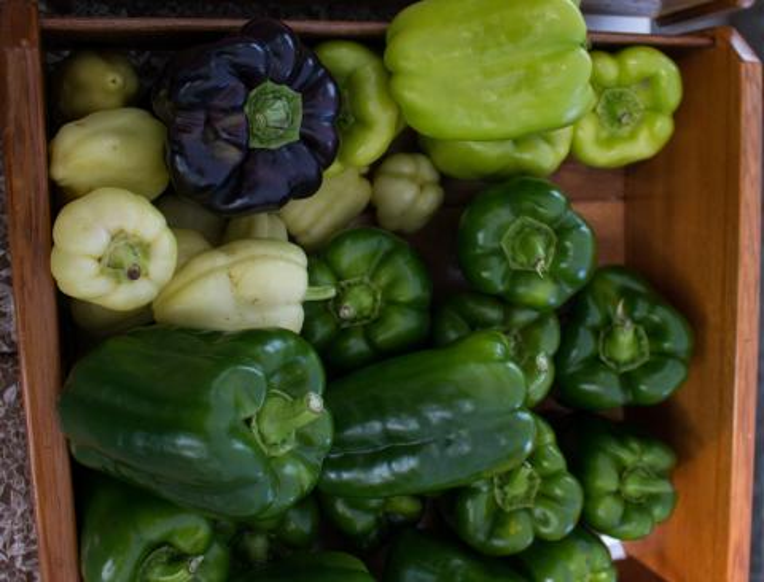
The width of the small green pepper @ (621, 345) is 3.0 inches.
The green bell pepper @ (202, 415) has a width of 3.1 inches.
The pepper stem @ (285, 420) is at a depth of 23.8 inches.
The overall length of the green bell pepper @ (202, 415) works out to 4.9 inches.
